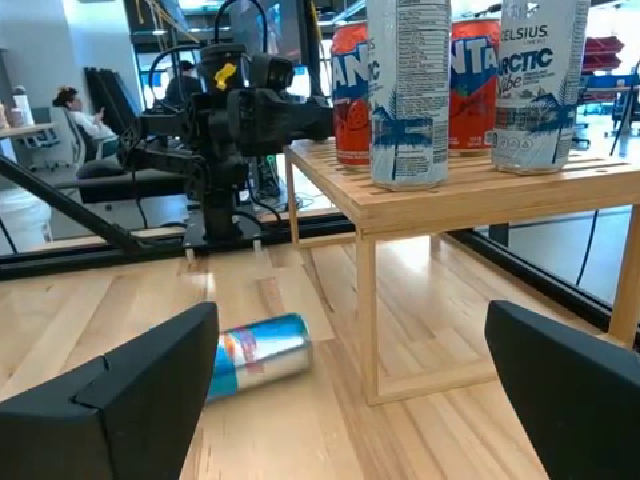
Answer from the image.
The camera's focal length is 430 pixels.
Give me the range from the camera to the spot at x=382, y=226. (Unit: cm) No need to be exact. Roughly 30 cm.
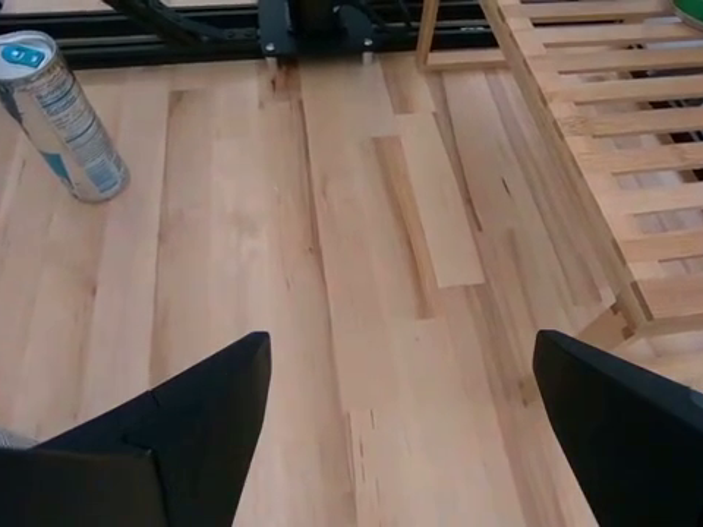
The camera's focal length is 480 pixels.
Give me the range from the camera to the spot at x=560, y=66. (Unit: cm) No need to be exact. Roughly 29 cm.
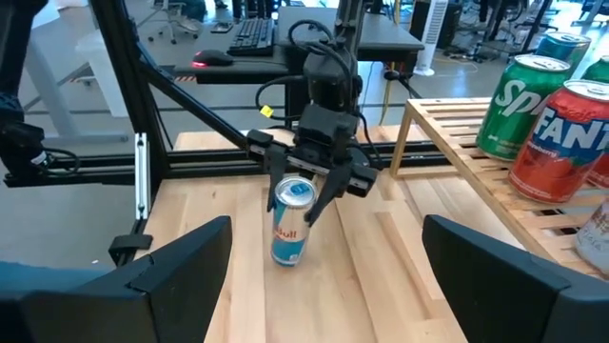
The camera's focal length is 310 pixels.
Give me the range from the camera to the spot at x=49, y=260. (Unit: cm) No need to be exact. Roughly 135 cm.
